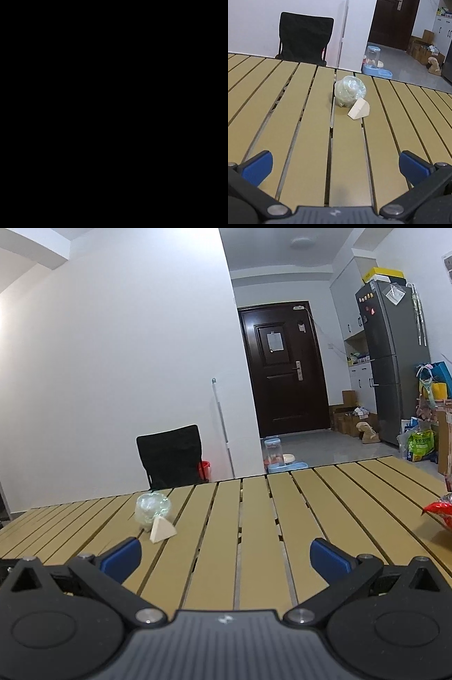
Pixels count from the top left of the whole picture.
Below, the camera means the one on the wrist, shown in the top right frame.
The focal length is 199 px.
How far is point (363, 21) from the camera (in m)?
1.641
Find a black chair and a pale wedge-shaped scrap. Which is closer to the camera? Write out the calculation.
Black chair: pixel (306, 40), depth: about 126.7 cm
Pale wedge-shaped scrap: pixel (359, 108), depth: about 39.1 cm
Depths: 39.1 < 126.7
Closer: pale wedge-shaped scrap
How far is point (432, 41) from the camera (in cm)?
369.9
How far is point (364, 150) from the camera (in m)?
0.317
